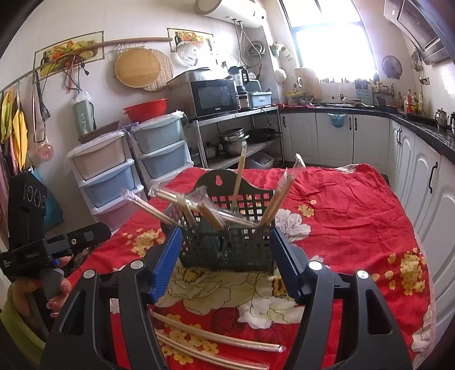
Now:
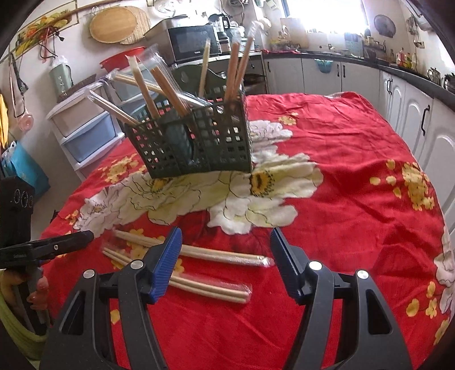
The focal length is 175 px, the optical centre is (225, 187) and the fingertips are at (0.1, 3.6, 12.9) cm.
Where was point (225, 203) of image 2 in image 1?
[252, 302]
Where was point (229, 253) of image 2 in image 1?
[254, 342]
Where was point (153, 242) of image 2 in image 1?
[191, 328]
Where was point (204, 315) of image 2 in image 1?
out of view
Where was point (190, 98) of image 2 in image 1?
[227, 214]
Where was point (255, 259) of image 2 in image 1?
[272, 347]
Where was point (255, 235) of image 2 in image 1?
[274, 329]
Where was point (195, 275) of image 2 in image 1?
[227, 356]
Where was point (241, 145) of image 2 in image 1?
[268, 255]
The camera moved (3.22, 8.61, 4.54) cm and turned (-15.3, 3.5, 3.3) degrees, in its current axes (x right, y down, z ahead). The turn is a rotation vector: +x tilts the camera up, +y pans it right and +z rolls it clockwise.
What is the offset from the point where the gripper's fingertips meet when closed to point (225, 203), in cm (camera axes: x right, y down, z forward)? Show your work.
Same point in image 1: (252, 302)
Lens distortion: too large to triangulate
Depth by eye: about 20.9 cm
Right of the camera = (x - centre x) * depth / focal length = (225 - 225) * 20.9 / 175 = 0.0 cm
Down from the camera = (y - centre y) * depth / focal length = (203 - 187) * 20.9 / 175 = 1.9 cm
Offset = (right, down, depth) - fingertips = (0.0, 1.9, 20.9) - (0.1, 3.6, 12.9) = (-0.1, -1.7, 8.0) cm
Between the fingers? no
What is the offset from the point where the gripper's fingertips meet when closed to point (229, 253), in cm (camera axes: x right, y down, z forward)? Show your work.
Same point in image 1: (254, 342)
Lens distortion: too large to triangulate
Depth by eye: about 15.8 cm
Right of the camera: about 0.3 cm
Down from the camera: about 6.2 cm
Offset = (right, down, depth) - fingertips = (0.3, 6.2, 15.8) - (0.1, 3.6, 12.9) = (0.2, 2.6, 2.9) cm
Between the fingers? no
